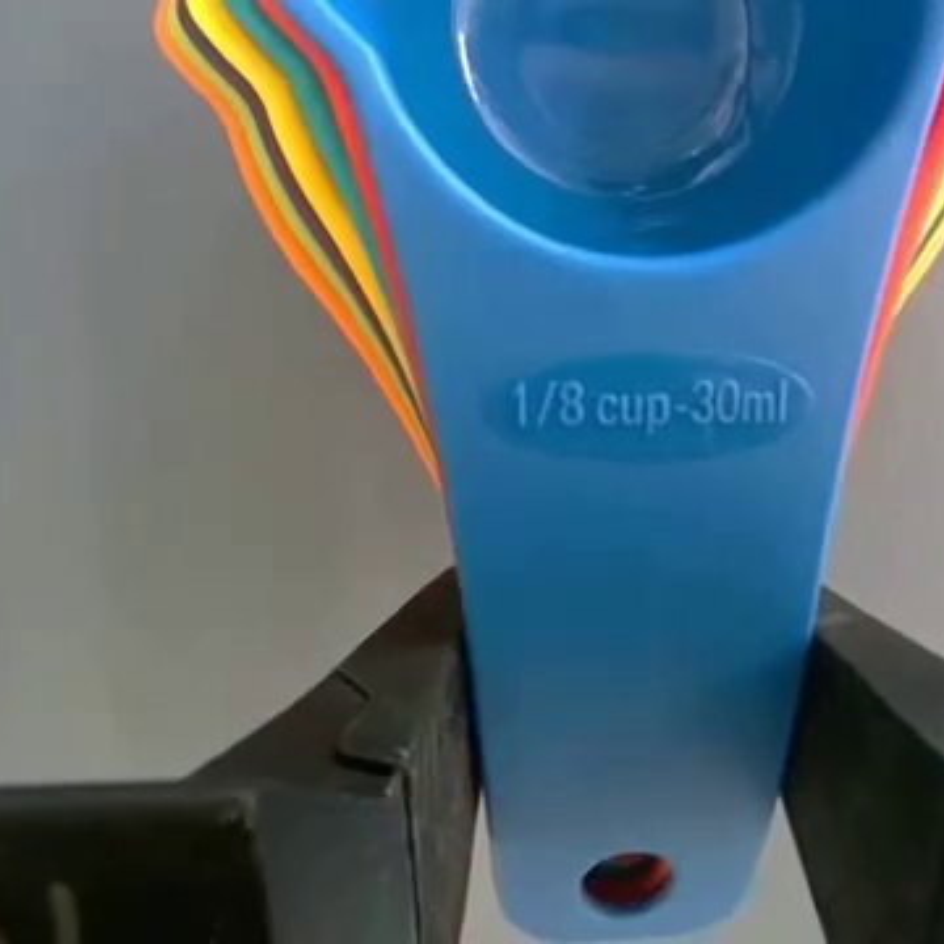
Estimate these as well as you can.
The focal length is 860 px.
Say the depth of the blue handle. Use centimeters.
=> Estimated at 7 centimeters.
In the camera on the hand, the blue handle is how much up or down from the gripper center line, in centimeters?
=> Around 5 centimeters up, I think.
